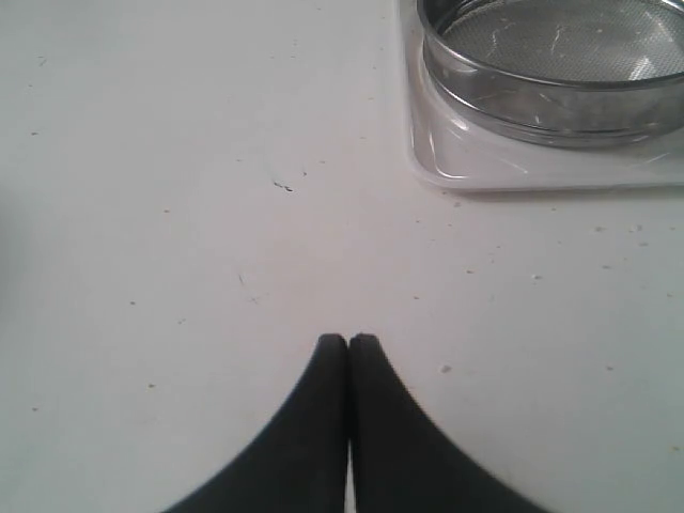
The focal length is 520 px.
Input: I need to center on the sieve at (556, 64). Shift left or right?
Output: right
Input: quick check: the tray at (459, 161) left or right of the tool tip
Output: right
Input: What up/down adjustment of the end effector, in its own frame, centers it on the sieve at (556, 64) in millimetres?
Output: up: 51
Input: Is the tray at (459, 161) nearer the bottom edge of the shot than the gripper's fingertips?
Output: no
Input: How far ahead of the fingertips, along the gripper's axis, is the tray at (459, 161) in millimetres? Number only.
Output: 213
